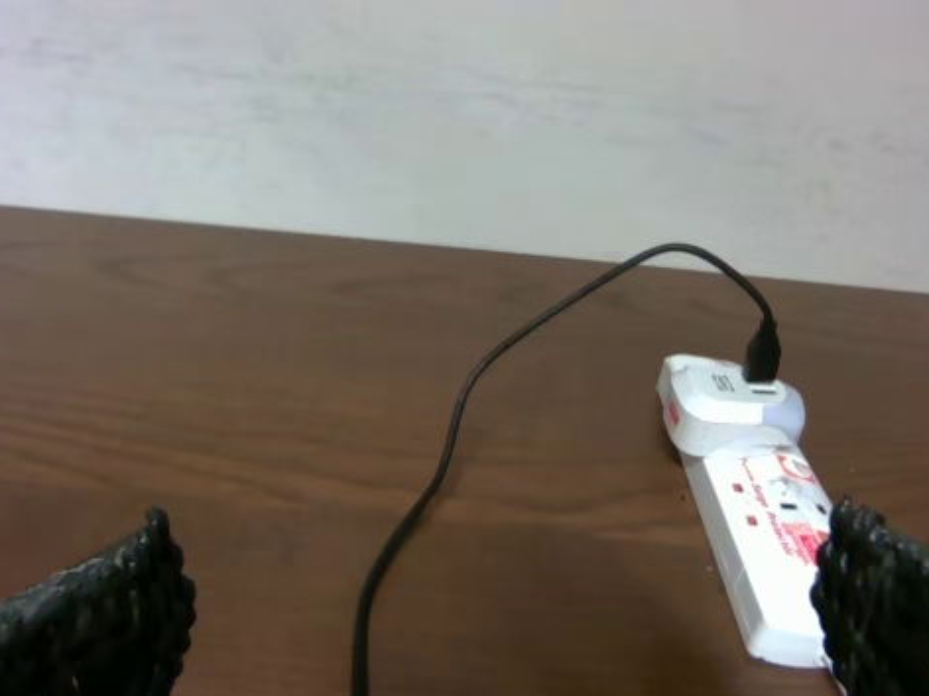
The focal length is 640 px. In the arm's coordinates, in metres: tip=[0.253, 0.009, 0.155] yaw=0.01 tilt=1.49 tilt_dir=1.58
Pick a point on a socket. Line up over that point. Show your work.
Socket: pixel (772, 561)
Where the gripper would land: below the image
Offset right in the image ≈ 0.132 m
Offset up in the image ≈ 0.138 m
Image right, in the arm's axes = (cos(yaw), sin(yaw)) = (cos(0.01), sin(0.01)) = (1.000, 0.010)
Image up, in the arm's axes = (-sin(yaw), cos(yaw)) = (-0.010, 1.000)
Move = offset right × image right + offset up × image up = 0.132 × (1.000, 0.010) + 0.138 × (-0.010, 1.000) = (0.131, 0.139) m
Target = tip + move = (0.253, 0.009) + (0.131, 0.139) = (0.384, 0.148) m
Length of the move = √(0.131² + 0.139²) = 0.191 m
Lined up to begin with (within 0.02 m)? 0.191 ≥ 0.02, so no
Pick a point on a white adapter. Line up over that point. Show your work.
White adapter: pixel (727, 402)
Where the gripper would land: below the image
Offset right in the image ≈ 0.128 m
Offset up in the image ≈ 0.216 m
Image right, in the arm's axes = (cos(yaw), sin(yaw)) = (cos(0.01), sin(0.01)) = (1.000, 0.010)
Image up, in the arm's axes = (-sin(yaw), cos(yaw)) = (-0.010, 1.000)
Move = offset right × image right + offset up × image up = 0.128 × (1.000, 0.010) + 0.216 × (-0.010, 1.000) = (0.126, 0.217) m
Target = tip + move = (0.253, 0.009) + (0.126, 0.217) = (0.379, 0.226) m
Length of the move = √(0.126² + 0.217²) = 0.251 m
Lined up to begin with (within 0.02 m)? 0.251 ≥ 0.02, so no
